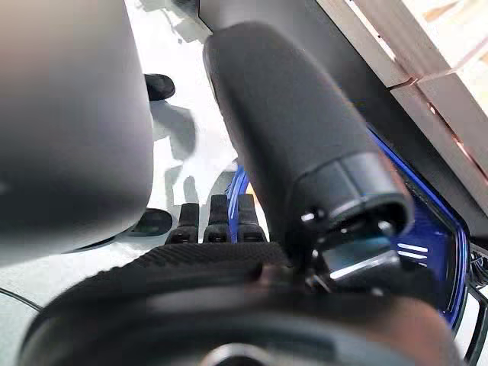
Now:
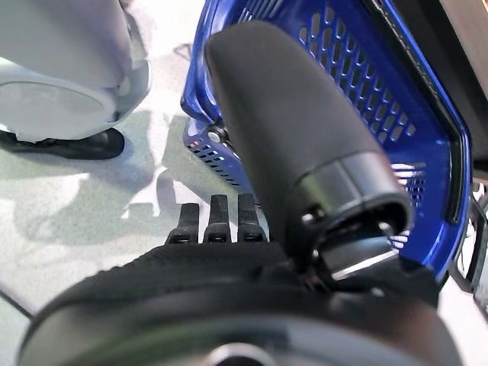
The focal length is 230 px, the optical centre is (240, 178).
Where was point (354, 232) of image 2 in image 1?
on the gripper
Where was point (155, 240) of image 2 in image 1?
hidden
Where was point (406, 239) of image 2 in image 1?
hidden
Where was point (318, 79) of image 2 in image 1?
on the gripper
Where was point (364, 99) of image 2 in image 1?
hidden
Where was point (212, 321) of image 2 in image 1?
on the gripper
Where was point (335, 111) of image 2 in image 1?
on the gripper
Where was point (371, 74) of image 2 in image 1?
hidden
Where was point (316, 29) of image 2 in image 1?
hidden
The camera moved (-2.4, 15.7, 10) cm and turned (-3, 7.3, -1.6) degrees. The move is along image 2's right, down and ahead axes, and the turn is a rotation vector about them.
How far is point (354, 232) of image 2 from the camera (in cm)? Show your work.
Same point in image 1: it moves with the camera, so can't triangulate
Depth by eye ≈ 5.8 cm
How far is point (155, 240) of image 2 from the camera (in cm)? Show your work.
Same point in image 1: hidden, so can't triangulate
Depth by eye ≈ 47.4 cm
